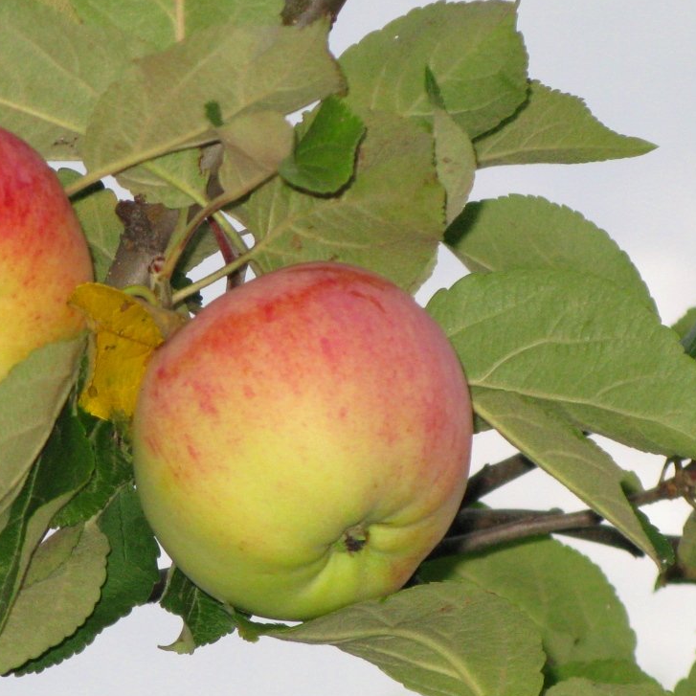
How far should the jaws open to grab the apple near 304,441? (Unit: cm) Reply in plain English. 7.2 centimetres, roughly.
